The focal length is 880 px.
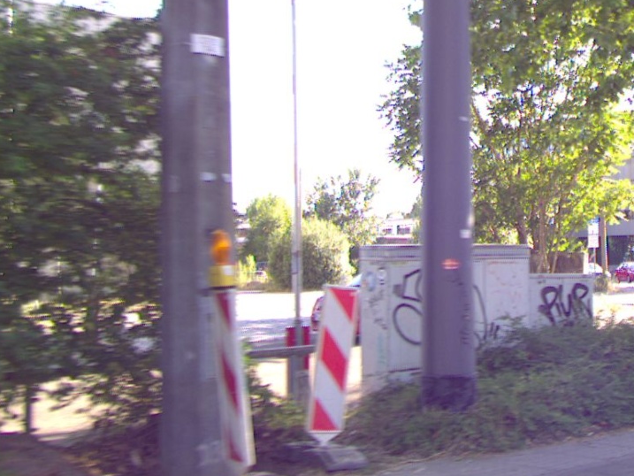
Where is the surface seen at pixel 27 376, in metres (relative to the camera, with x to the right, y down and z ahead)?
(-1.98, 0.94, 6.57)

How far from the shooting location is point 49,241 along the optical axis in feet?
20.2

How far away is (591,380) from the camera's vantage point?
302 inches

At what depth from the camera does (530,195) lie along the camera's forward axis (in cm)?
2479

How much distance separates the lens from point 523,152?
23.8m

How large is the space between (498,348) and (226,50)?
453 centimetres

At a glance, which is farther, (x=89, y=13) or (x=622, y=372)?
(x=622, y=372)

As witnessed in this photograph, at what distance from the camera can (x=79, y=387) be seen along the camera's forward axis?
21.9 feet

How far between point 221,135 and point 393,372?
141 inches

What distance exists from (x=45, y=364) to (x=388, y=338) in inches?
138

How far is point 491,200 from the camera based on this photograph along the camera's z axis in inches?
937

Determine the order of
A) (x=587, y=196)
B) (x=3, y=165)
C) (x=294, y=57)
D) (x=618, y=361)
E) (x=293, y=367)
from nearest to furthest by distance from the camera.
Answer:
1. (x=3, y=165)
2. (x=618, y=361)
3. (x=294, y=57)
4. (x=293, y=367)
5. (x=587, y=196)

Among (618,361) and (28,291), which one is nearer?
(28,291)

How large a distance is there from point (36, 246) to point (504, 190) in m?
20.6

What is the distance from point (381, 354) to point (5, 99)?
427 centimetres

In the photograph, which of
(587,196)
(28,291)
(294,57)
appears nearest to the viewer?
(28,291)

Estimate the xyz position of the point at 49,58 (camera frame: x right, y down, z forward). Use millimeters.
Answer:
(-1927, -1268, 6888)

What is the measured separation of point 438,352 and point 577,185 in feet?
64.4

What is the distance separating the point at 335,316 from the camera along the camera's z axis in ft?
21.1

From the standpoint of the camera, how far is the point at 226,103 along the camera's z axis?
19.7 feet

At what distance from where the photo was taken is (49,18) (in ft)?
20.4

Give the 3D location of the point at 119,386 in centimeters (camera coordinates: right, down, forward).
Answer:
(-147, 109, 705)

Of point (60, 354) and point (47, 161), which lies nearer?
point (47, 161)
